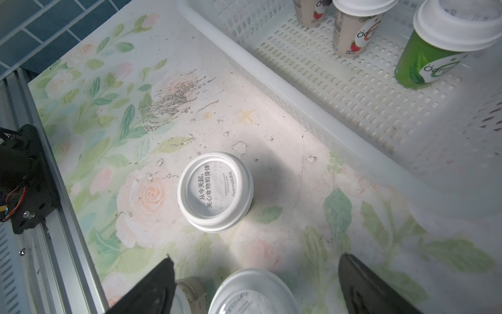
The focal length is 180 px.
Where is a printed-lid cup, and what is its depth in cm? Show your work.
Pixel: (216, 191)
Opposite edges: (183, 213), (247, 168)
Apparent size = √((247 - 183)² + (213 - 168)²) = 78 px
Physical size ≈ 6.9 cm
Depth = focal length · physical size / apparent size = 180 · 6.9 / 78 = 15.9 cm
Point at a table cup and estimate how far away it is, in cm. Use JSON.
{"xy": [252, 295], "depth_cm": 13.0}
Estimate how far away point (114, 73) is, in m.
0.357
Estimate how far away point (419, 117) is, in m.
0.219
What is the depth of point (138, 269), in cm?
22.6
